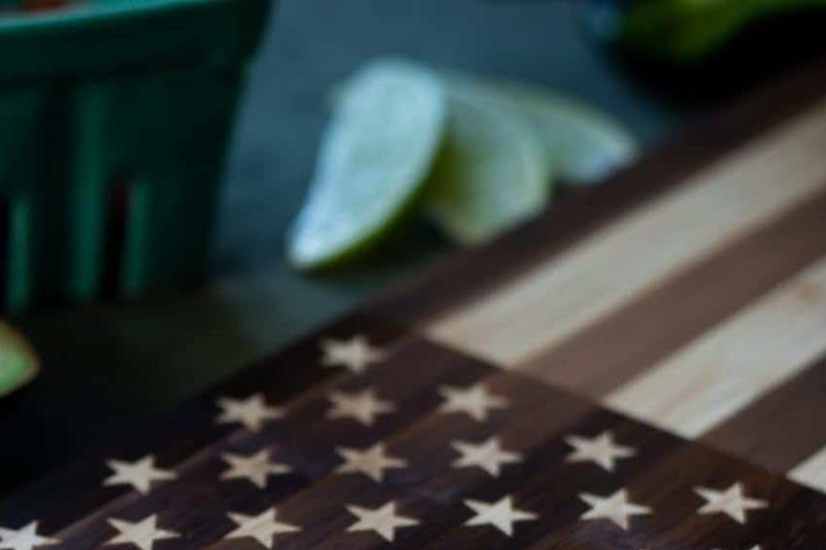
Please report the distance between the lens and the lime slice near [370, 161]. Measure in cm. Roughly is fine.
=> 71 centimeters
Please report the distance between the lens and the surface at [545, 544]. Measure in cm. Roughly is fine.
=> 56 centimeters
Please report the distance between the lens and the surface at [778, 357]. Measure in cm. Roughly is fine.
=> 62 centimeters
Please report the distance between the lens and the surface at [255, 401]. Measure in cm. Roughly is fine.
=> 60 centimeters
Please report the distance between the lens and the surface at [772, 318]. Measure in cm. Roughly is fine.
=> 63 centimeters
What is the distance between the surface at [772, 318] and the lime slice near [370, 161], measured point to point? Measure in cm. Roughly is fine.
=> 12 centimeters
